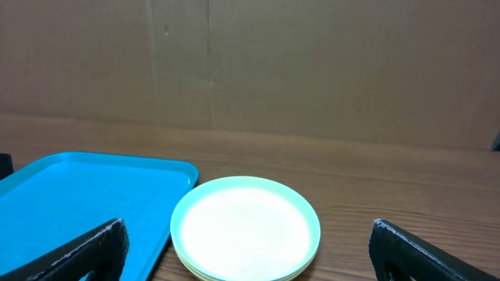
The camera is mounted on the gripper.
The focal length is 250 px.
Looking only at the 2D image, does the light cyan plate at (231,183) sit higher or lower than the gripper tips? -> Higher.
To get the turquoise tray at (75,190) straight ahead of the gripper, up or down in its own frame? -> Down.
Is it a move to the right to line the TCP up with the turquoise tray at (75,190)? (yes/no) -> No.
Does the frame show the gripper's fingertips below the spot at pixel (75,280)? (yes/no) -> No.
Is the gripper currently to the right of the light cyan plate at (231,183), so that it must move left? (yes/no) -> Yes.
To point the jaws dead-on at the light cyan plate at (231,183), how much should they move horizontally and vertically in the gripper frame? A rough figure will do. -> Left by 3 cm / down by 16 cm.
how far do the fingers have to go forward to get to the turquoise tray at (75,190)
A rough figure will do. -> 26 cm.
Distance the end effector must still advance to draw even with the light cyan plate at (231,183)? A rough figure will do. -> 26 cm.
